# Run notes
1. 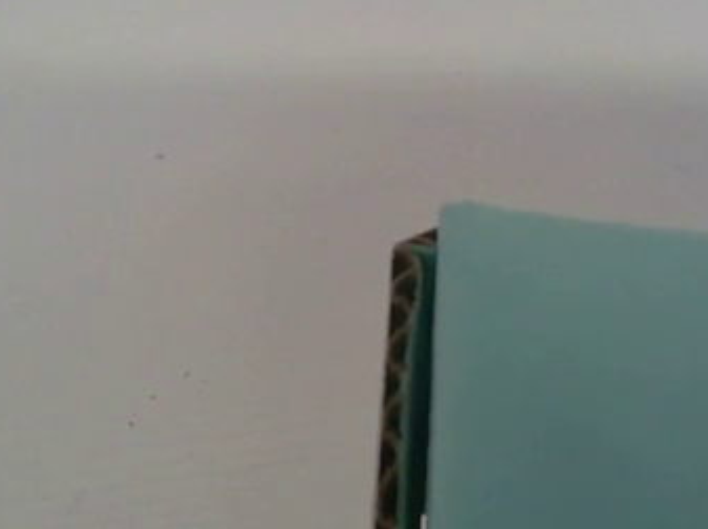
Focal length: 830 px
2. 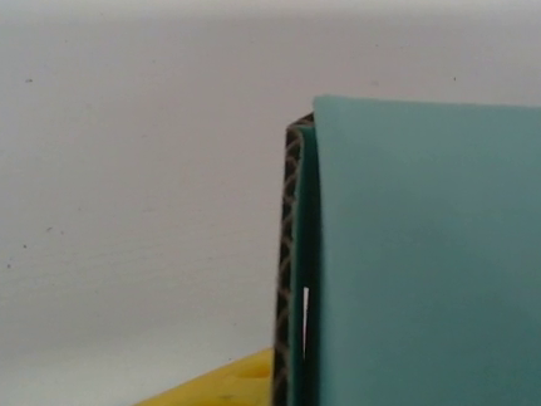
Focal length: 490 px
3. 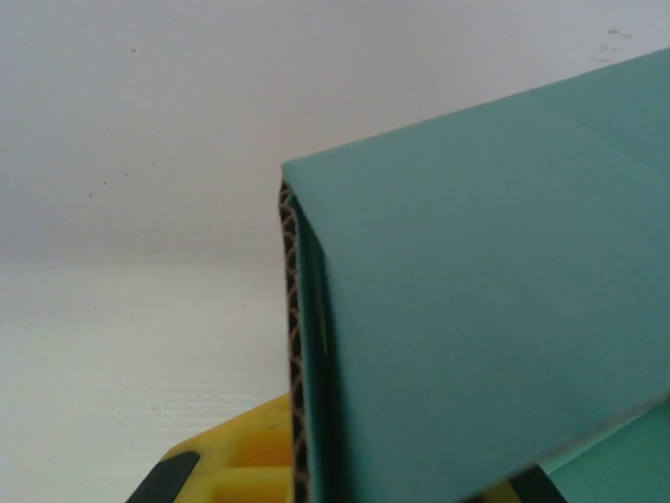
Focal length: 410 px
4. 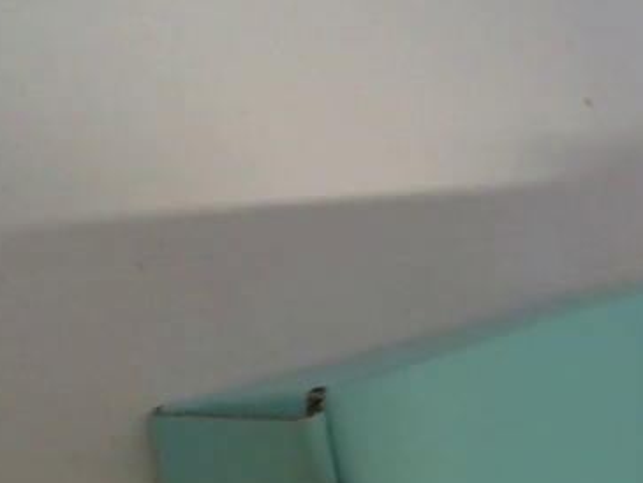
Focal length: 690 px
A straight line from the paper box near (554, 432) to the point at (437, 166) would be 3.0 in long.
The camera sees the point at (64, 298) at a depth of 4.2 in.
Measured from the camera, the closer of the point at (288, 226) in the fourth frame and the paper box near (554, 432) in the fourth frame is the paper box near (554, 432) in the fourth frame.
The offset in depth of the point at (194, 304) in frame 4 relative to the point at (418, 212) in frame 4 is -1.7 in.
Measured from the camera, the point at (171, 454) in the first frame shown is 8.1 in away.
